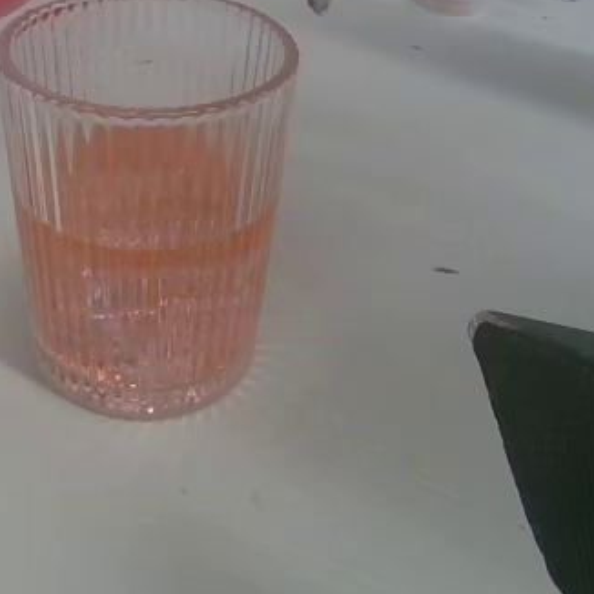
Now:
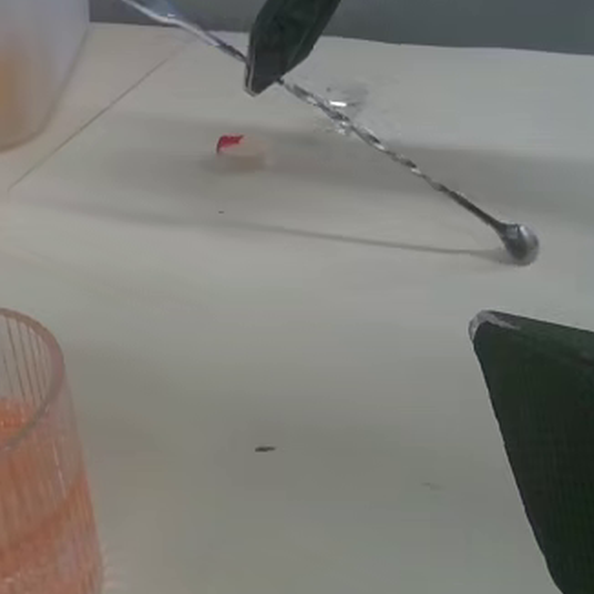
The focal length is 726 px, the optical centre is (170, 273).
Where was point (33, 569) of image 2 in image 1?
[206, 288]
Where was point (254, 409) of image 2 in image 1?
[440, 231]
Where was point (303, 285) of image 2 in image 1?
[508, 128]
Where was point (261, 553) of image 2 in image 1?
[437, 366]
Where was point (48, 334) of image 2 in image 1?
[274, 25]
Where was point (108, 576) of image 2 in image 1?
[258, 352]
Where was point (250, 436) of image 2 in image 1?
[434, 255]
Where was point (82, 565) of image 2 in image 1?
[247, 316]
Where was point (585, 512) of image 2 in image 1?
on the gripper
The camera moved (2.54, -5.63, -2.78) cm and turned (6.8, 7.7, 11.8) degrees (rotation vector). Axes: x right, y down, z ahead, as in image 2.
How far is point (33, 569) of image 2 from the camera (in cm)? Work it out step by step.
Same point in image 1: (206, 288)
Lens distortion: small
Corrected for the turn = (206, 288) rotated by (-6.8, -7.7, -11.8) degrees = (120, 377)
Parallax in y = 377 - 569 = -192 px
Pixels from centre = 377 - 273 = 104 px
Depth = (focal length * move down - pixels from centre * move ahead) / parallax = (726 * (-5.63) - 104 * (-2.78)) / (-192) = (-4087.38 - (-289.12)) / (-192) = -3798.26 / (-192) = 19.8 cm
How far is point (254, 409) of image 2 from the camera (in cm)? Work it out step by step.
Same point in image 1: (440, 231)
Lens distortion: small
Corrected for the turn = (440, 231) rotated by (-6.8, -7.7, -11.8) degrees = (329, 274)
Parallax in y = 274 - 409 = -135 px
Pixels from centre = 274 - 273 = 1 px
Depth = (focal length * move down - pixels from centre * move ahead) / parallax = (726 * (-5.63) - 1 * (-2.78)) / (-135) = (-4087.38 - (-2.78)) / (-135) = -4084.6 / (-135) = 30.3 cm
